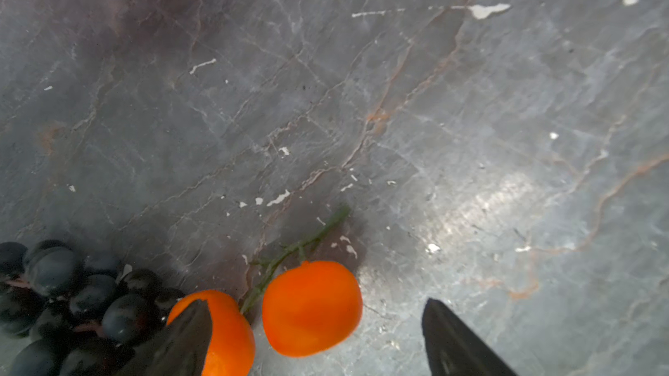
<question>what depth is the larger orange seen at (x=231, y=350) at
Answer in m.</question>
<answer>0.116 meters</answer>
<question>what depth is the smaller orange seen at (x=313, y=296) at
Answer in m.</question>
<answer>0.108 meters</answer>
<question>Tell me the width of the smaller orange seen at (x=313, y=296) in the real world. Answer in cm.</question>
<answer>4.2 centimeters</answer>
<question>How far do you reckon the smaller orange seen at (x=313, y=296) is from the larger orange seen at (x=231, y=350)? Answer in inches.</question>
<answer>1.7 inches</answer>
